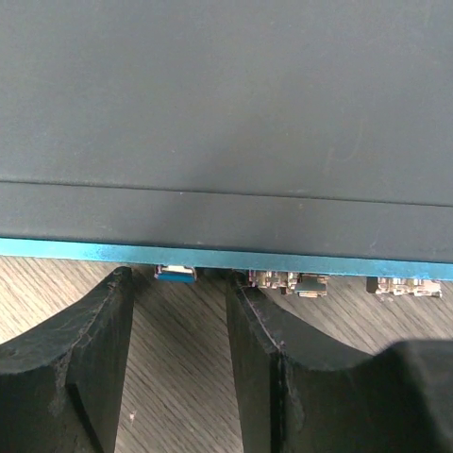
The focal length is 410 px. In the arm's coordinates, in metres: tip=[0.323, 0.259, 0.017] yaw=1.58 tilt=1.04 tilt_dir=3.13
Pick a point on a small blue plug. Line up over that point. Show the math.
Small blue plug: pixel (176, 274)
Spot straight below the gripper: (178, 281)
Gap right in the picture ≈ -0.001 m
Gap up in the picture ≈ 0.000 m
Picture right, in the arm's axes = (cos(yaw), sin(yaw)) = (cos(1.58), sin(1.58)) = (-0.009, 1.000)
Picture up, in the arm's axes = (-sin(yaw), cos(yaw)) = (-1.000, -0.009)
Move = gap right × picture right + gap up × picture up = -0.001 × (-0.009, 1.000) + 0.000 × (-1.000, -0.009) = (0.000, -0.001) m
Goal = tip + move = (0.323, 0.259) + (0.000, -0.001) = (0.323, 0.258) m
Distance to move = √(0.000² + (-0.001)²) = 0.001 m
Lined up already (within 0.02 m)? 0.001 < 0.02, so yes
